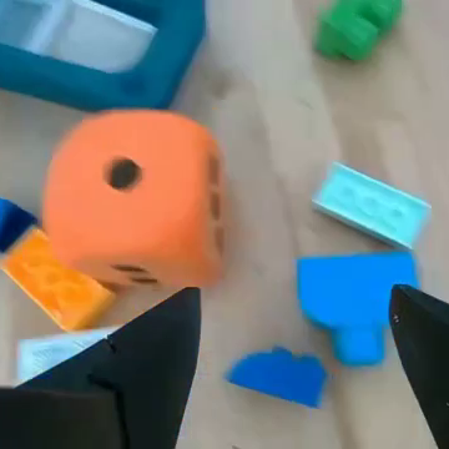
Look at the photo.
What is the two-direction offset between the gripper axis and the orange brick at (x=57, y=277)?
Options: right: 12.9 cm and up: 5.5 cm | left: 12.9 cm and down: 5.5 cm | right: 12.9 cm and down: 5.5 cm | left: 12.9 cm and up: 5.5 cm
left: 12.9 cm and down: 5.5 cm
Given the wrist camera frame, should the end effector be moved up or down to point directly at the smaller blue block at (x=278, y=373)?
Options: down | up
down
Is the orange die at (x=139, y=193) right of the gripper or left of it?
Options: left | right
left
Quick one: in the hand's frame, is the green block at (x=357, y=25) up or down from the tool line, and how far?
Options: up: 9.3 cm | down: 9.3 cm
up: 9.3 cm
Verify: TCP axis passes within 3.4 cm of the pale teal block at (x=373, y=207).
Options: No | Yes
No
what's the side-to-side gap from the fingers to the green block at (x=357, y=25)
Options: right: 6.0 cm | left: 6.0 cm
right: 6.0 cm
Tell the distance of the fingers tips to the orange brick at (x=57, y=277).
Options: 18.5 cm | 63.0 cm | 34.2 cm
18.5 cm
